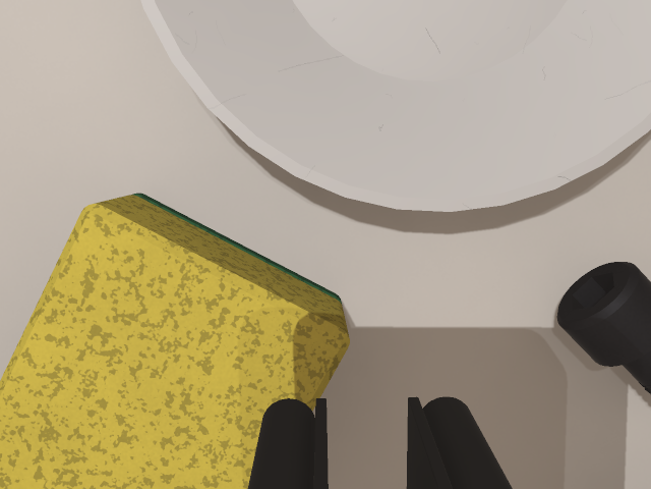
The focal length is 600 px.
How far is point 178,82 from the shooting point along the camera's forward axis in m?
0.160

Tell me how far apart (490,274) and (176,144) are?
0.312 feet

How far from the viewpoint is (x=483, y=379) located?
0.576 feet

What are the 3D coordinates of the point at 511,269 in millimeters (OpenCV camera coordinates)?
(53, 7, 171)

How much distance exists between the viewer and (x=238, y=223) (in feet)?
0.547

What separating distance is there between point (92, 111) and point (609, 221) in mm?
146

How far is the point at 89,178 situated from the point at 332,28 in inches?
3.03

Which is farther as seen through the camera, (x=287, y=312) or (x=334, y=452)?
(x=334, y=452)

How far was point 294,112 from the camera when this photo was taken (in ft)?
0.483

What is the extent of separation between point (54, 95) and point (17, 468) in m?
0.094

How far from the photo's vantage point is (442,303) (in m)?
0.172

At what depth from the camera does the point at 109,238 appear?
0.422 feet

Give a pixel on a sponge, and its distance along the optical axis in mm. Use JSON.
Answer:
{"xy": [159, 356], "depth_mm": 133}

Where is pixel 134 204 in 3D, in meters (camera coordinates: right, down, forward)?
(-0.047, -0.010, 0.147)

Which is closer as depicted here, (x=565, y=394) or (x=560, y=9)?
(x=560, y=9)

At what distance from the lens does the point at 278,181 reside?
0.542ft

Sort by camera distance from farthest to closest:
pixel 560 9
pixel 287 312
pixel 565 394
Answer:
pixel 565 394 → pixel 560 9 → pixel 287 312

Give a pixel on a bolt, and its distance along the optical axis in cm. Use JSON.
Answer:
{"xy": [611, 318], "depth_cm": 14.8}

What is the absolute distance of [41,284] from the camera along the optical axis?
0.168 m
